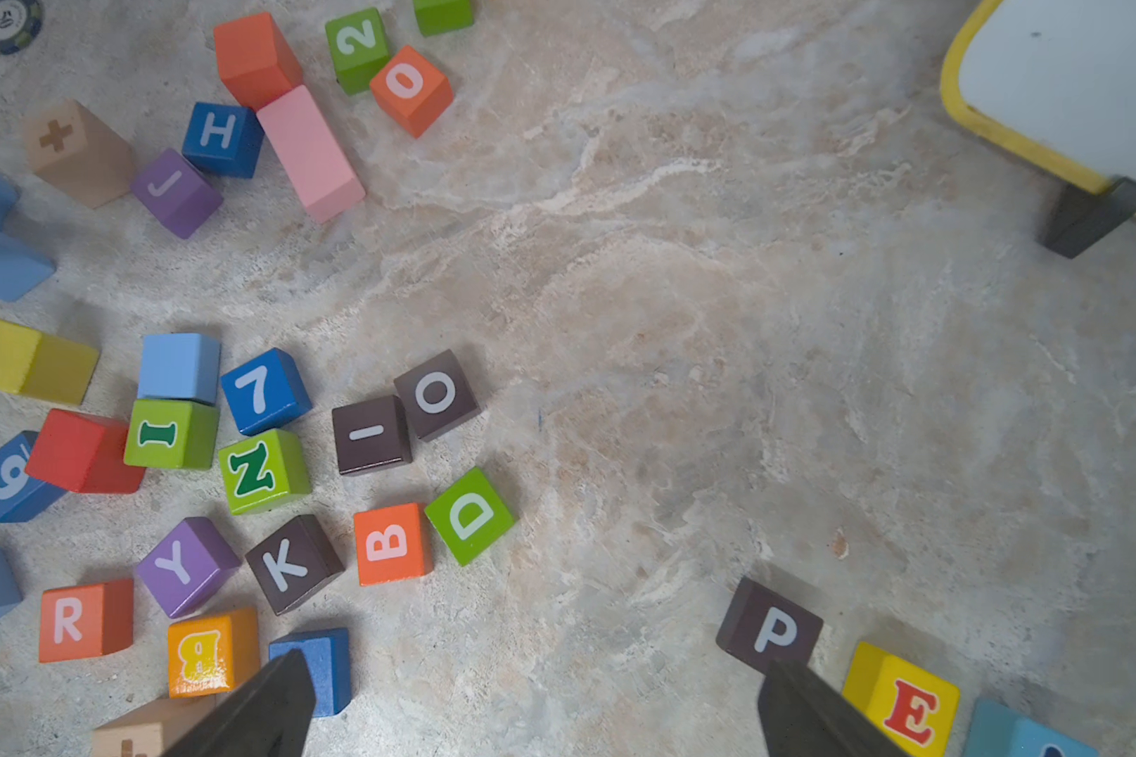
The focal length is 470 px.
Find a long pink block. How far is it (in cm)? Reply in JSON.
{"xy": [297, 132], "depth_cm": 24.6}
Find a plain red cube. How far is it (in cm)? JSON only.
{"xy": [82, 443], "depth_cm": 21.2}
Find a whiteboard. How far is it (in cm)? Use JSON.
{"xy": [1095, 62], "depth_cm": 18.4}
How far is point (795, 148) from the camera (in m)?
0.242
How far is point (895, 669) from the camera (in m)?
0.185
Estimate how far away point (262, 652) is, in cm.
22.0
